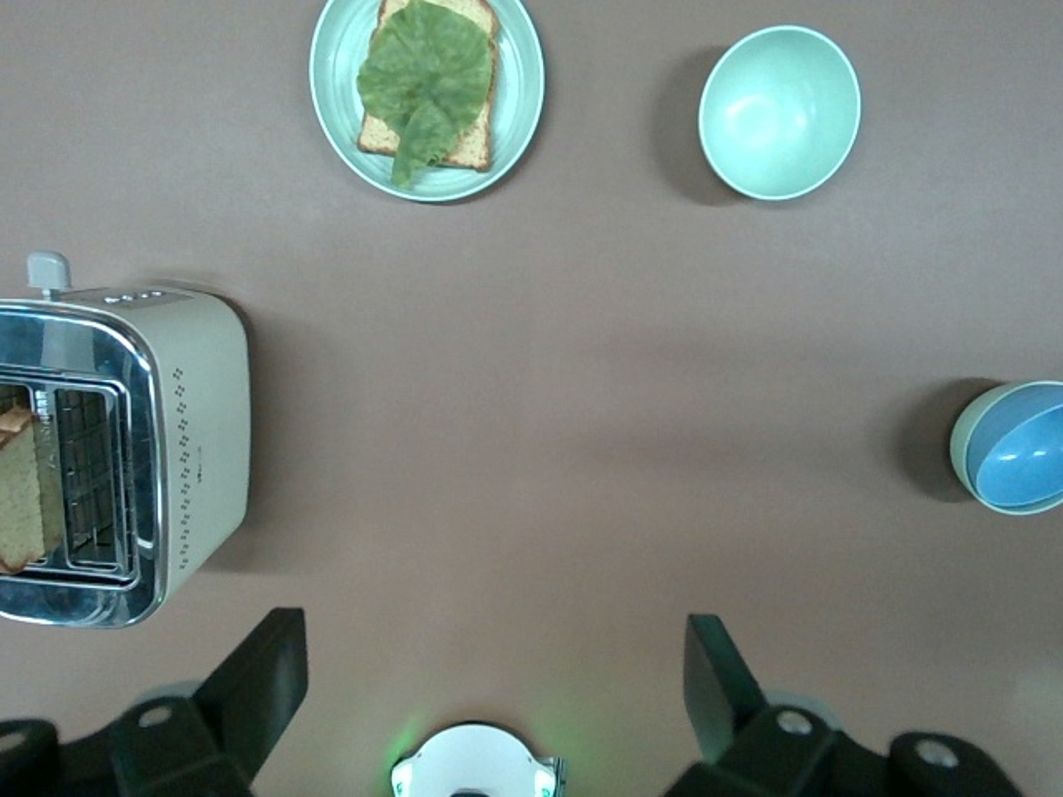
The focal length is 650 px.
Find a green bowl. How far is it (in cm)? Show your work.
Position in the image: (781, 98)
Endpoints: (700, 112), (859, 112)
Size in pixels = 859 - 700 = 159 px
Real size: about 13.4 cm
Distance = focal length * real size / size in pixels = 650 * 13.4 / 159 = 54.8 cm
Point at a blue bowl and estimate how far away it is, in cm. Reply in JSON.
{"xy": [1009, 432], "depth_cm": 57.6}
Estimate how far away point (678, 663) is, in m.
0.719
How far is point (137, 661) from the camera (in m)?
0.703
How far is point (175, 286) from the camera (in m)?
0.605
